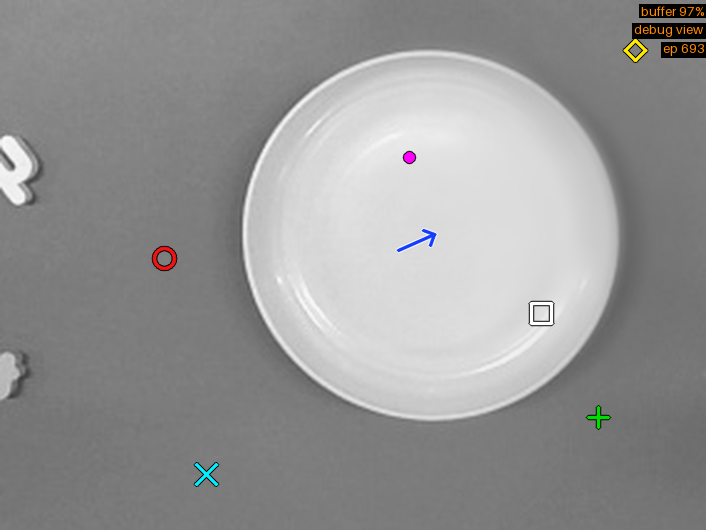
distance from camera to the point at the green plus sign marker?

around 53.7cm

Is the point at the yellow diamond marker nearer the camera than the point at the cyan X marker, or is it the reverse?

the point at the yellow diamond marker

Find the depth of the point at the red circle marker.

around 56.2cm

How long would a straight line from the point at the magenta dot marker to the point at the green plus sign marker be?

around 18.3cm

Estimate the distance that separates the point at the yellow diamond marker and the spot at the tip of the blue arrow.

around 14.7cm

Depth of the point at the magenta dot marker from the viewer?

around 52.1cm

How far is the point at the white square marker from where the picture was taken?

around 52.2cm

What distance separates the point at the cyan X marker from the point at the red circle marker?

around 12.9cm

